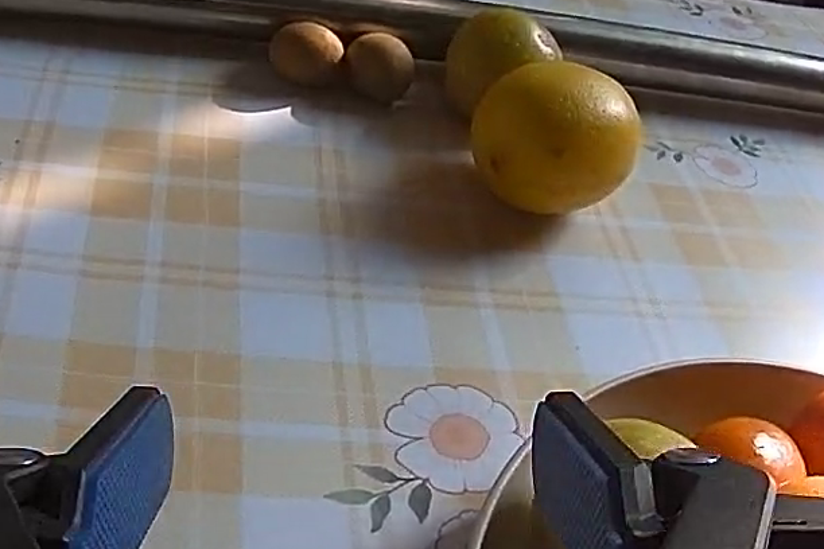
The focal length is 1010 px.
### If this photo were flipped left to right, which half would the yellow citrus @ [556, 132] appear in, right or left?
left

### If you read the photo like a line of Hebrew text, does the yellow citrus come after or before the middle?
before

